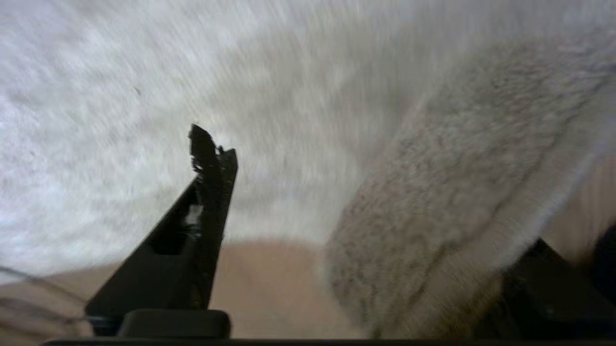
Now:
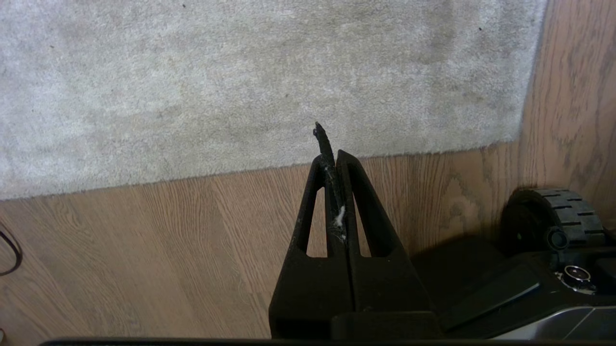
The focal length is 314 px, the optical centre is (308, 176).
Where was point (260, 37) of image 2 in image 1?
[235, 106]
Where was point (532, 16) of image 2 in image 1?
out of view
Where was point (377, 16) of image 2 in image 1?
[383, 50]
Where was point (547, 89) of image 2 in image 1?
out of view
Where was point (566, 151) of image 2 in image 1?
out of view
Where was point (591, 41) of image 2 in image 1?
out of view
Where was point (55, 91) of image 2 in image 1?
[54, 190]
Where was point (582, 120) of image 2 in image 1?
out of view
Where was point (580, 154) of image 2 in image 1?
out of view
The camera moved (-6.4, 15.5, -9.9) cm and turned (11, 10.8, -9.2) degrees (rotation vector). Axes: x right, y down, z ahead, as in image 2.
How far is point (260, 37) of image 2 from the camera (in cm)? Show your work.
In image 1: (235, 106)
Lens distortion: small
Without the rotation = (235, 106) rotated by (-11, -10.8, 9.2) degrees = (180, 149)
Parallax in y = 149 − 37 = 112 px
Pixels from centre = 149 − 176 = -27 px
Depth = (focal length × move down − pixels from centre × move ahead) / parallax = (314 × 15.5 − (-27) × (-9.9)) / 112 = (4867 − 267.3) / 112 = 4599.7 / 112 = 41.1 cm
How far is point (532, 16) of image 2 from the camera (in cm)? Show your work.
In image 1: out of view, so can't triangulate
Depth by eye ≈ 38.9 cm
